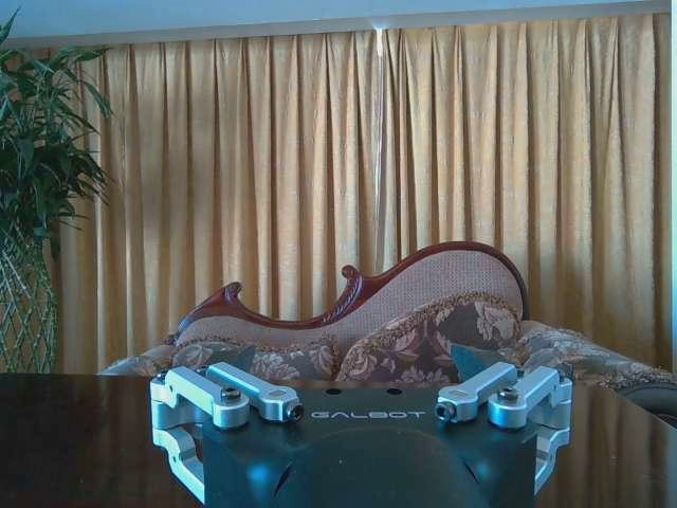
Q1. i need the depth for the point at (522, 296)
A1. about 1875 mm

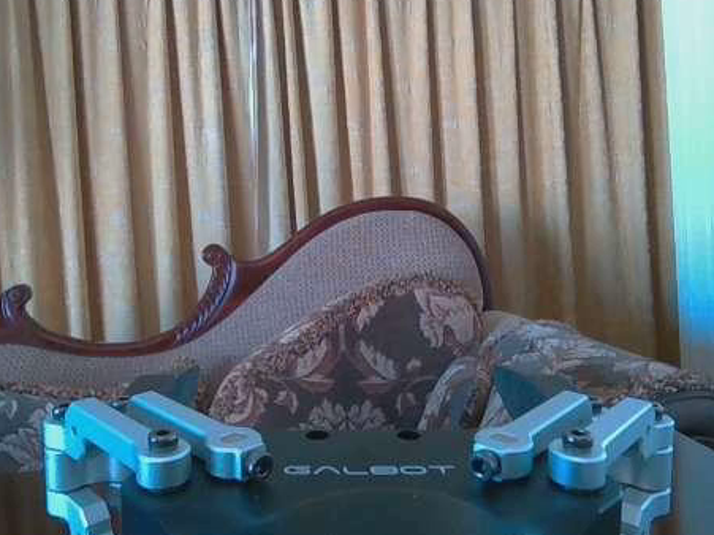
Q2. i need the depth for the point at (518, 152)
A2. about 2503 mm

